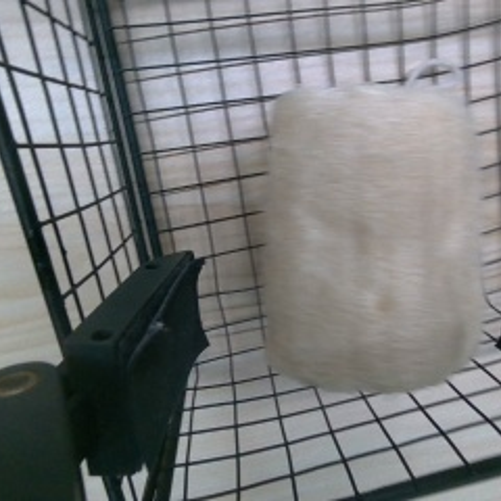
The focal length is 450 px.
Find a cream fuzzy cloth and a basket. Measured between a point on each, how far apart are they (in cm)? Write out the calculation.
Cream fuzzy cloth: pixel (372, 257), depth ~ 11.0 cm
Basket: pixel (132, 88), depth ~ 14.6 cm
Offset across the image ~ 9.0 cm
Depth offset = 14.6 - 11.0 = 3.6 cm
Straight-line distance = sqrt(offset across the image**2 + depth offset**2) = sqrt(9.0**2 + 3.6**2) = 9.7 cm
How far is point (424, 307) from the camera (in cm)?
11.1
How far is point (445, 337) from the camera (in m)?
0.11
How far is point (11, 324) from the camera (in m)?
0.16
